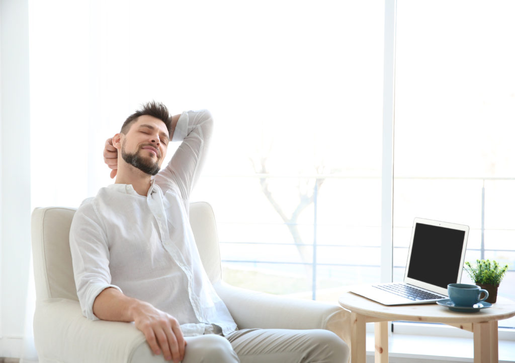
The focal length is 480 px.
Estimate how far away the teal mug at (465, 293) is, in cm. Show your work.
Opposite edges: (448, 295), (488, 295)
Physical size: about 12.7 cm
Size in pixels = 488 - 448 = 40 px
Depth = focal length * physical size / size in pixels = 480 * 12.7 / 40 = 152.4 cm
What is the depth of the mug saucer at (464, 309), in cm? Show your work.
Opposite edges: (436, 302), (491, 306)
Physical size: about 17.4 cm
Size in pixels = sqrt((491 - 436)^2 + (306 - 302)^2) = 55 px
Depth = focal length * physical size / size in pixels = 480 * 17.4 / 55 = 151.9 cm
